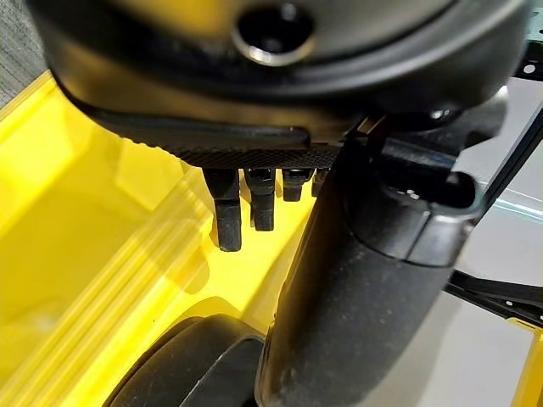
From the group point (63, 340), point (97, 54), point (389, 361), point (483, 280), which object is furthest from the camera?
point (483, 280)

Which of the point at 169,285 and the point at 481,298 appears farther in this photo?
the point at 481,298

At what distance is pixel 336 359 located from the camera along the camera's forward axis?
0.222 feet

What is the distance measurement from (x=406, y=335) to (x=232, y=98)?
6.6 centimetres

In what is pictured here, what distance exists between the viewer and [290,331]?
73mm

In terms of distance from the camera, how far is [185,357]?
152 millimetres

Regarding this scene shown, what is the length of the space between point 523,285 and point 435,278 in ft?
1.690

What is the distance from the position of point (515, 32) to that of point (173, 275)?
0.543 feet

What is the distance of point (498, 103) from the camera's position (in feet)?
0.162

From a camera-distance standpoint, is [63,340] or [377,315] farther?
[63,340]

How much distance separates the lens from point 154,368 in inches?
5.80

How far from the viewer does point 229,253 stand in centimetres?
19.2

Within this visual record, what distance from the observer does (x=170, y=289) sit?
15.3 centimetres

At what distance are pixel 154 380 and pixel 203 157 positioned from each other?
13.6 cm

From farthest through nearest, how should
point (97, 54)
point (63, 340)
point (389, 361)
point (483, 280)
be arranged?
point (483, 280) > point (63, 340) > point (389, 361) > point (97, 54)

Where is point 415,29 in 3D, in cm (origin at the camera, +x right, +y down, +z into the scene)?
(2.0, -2.8, 3.9)

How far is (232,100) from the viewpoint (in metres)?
0.049

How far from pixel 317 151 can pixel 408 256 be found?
1.48 inches

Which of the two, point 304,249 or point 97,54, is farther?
point 304,249

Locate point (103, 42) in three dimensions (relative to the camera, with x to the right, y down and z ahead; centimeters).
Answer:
(-3.0, -2.9, 4.2)

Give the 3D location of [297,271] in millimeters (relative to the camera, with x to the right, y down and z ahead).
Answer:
(4, 16, 72)

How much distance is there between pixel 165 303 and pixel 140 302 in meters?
0.015

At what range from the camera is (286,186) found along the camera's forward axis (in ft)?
0.536
